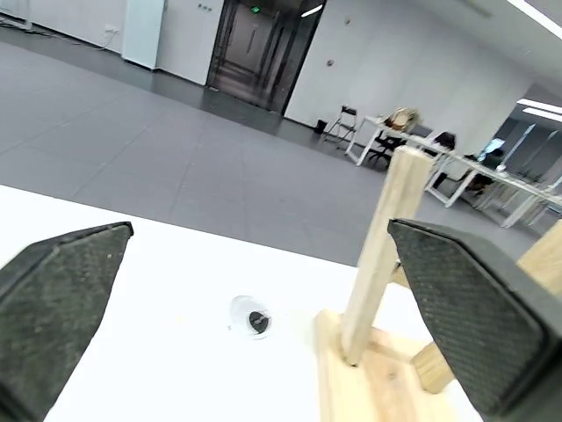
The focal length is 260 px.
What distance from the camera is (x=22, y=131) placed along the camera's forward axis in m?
1.549

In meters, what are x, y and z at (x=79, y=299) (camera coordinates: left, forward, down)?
(0.054, 0.074, 0.022)

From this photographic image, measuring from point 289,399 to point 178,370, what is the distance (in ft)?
0.356

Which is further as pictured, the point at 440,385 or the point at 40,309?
the point at 440,385

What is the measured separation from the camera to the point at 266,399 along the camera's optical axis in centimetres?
24.8

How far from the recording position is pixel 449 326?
6.9 cm

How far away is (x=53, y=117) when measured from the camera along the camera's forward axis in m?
1.827

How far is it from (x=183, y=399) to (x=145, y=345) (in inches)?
2.37

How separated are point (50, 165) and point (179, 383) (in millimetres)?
1628

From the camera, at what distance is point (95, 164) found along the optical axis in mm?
1534

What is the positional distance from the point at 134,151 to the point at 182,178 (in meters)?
0.410

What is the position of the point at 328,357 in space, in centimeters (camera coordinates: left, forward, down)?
(-5.9, 28.7, 15.0)

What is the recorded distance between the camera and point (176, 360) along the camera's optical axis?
247 millimetres

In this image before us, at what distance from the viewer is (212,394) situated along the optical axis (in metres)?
0.236

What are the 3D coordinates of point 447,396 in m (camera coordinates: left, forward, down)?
(-0.199, 0.305, 0.204)

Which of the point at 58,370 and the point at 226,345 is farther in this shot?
the point at 226,345

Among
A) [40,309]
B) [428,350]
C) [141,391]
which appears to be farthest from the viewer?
[428,350]

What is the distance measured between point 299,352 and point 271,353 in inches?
1.42

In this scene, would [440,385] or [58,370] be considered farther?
[440,385]

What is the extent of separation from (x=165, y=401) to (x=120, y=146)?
1.984 m

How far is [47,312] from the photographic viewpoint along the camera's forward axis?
6.2 cm

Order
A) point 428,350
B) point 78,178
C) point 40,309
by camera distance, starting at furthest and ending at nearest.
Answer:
1. point 78,178
2. point 428,350
3. point 40,309

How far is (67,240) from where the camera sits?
67mm
